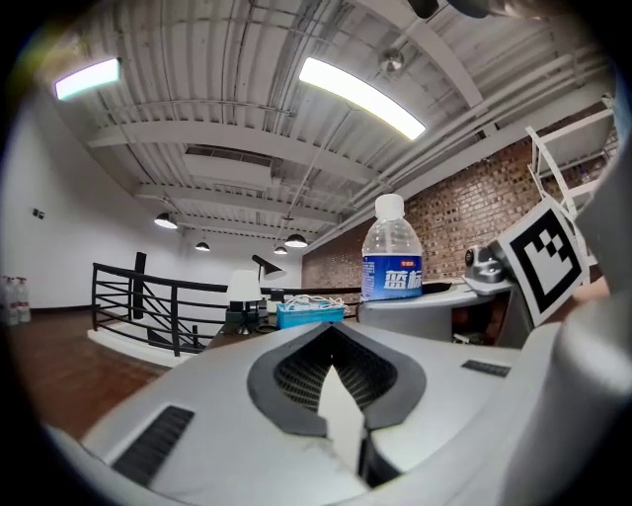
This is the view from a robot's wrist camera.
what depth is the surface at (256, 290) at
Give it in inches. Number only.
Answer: 30.4
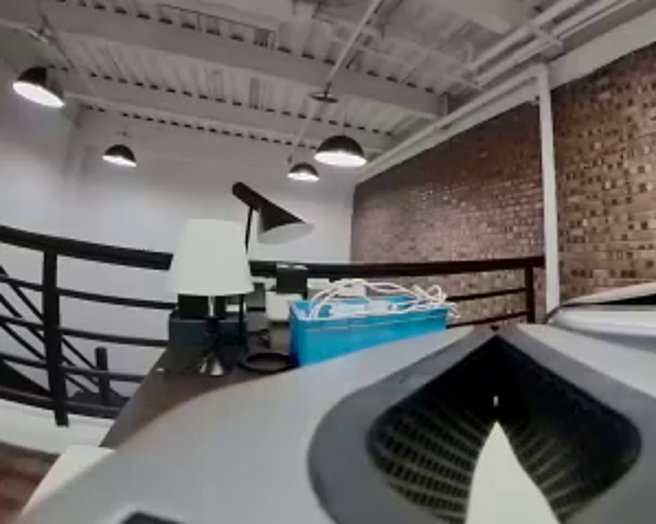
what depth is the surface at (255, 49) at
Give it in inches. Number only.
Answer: 115.2
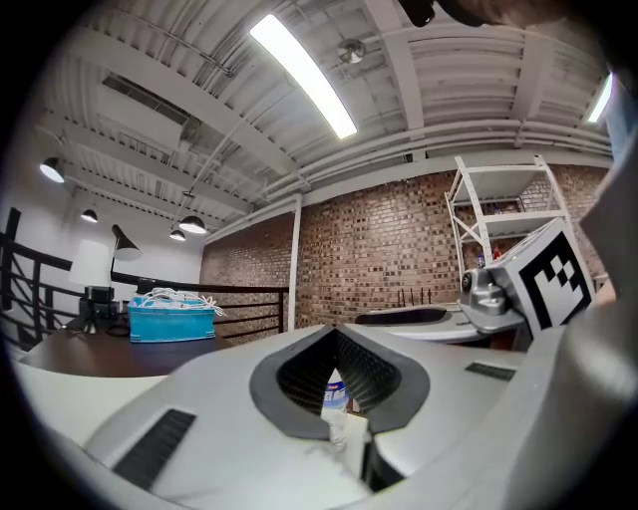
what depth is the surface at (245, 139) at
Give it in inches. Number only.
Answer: 55.9
